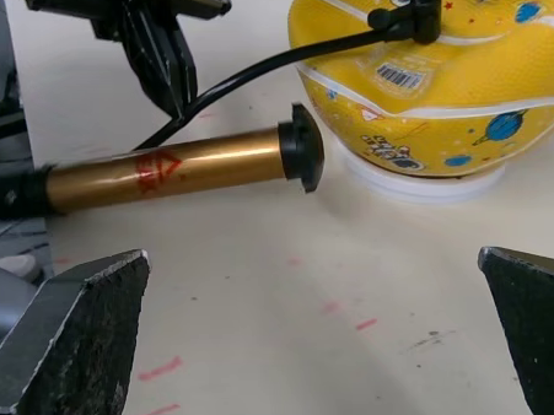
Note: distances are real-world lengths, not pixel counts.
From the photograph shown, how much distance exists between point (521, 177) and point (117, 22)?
0.27 metres

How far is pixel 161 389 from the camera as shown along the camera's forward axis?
8.39 inches

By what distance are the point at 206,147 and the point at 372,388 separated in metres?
0.15

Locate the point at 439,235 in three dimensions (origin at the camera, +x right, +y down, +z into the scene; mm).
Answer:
(93, 16, 281)

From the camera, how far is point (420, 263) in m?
0.26

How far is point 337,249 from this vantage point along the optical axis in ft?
0.90

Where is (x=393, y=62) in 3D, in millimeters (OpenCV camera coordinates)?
(65, -81, 276)

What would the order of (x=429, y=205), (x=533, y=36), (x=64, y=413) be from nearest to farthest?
1. (x=64, y=413)
2. (x=533, y=36)
3. (x=429, y=205)

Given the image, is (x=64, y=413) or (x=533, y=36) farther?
(x=533, y=36)

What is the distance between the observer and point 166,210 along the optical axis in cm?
30.6

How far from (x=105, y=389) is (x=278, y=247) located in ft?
0.68

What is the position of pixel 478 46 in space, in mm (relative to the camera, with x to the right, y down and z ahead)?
(100, -80, 246)

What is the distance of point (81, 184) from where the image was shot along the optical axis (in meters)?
0.27

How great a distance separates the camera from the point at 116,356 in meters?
0.08

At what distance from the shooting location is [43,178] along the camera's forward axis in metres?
0.28

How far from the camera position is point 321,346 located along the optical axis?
0.23m

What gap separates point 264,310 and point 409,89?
0.14 m

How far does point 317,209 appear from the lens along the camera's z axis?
302mm

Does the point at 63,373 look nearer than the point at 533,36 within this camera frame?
Yes

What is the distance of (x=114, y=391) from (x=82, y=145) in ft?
1.05

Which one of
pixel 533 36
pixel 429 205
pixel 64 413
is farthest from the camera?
pixel 429 205

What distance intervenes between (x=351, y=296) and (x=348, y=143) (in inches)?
3.42
